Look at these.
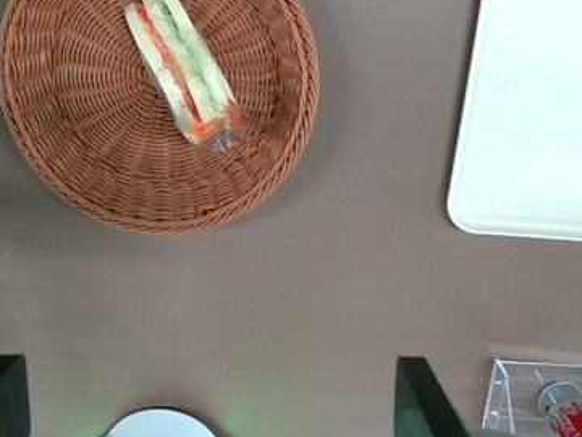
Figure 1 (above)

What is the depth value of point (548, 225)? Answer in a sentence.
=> I'd say 667 mm.
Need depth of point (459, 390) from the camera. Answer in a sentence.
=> It's 744 mm away.
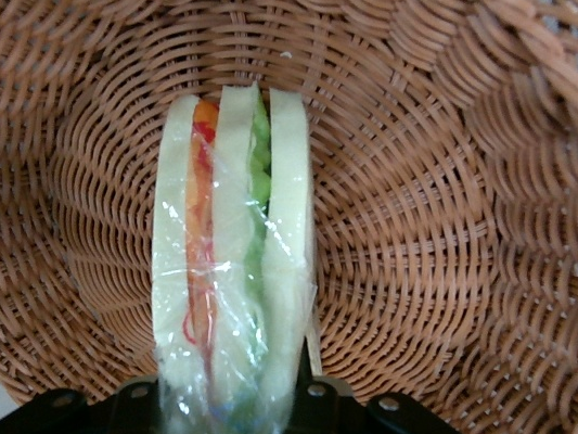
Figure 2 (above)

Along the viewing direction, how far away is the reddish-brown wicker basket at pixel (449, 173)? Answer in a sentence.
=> It's 158 mm away.
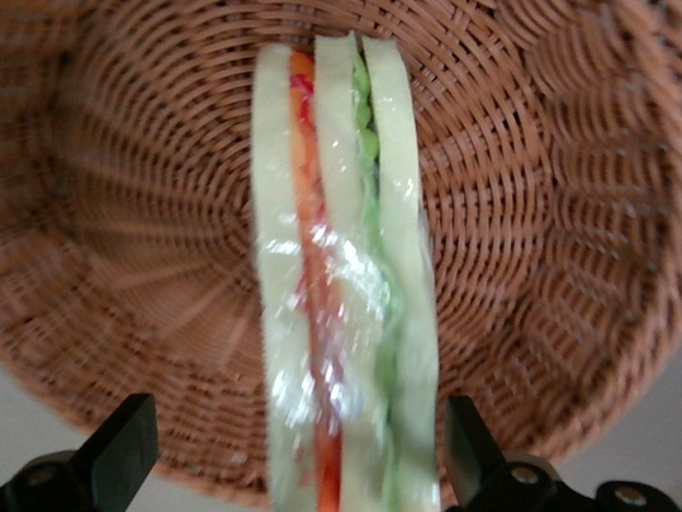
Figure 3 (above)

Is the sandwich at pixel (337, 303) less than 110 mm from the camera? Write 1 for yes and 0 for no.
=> 0
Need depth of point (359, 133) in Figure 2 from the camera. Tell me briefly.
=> Somewhere near 162 mm.
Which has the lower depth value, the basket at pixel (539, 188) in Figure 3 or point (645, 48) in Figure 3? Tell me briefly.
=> Going with point (645, 48) in Figure 3.
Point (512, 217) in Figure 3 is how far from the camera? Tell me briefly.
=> 199 mm or so.
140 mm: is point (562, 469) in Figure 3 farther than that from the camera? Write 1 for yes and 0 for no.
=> 1
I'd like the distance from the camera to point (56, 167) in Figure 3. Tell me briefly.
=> About 220 mm from the camera.
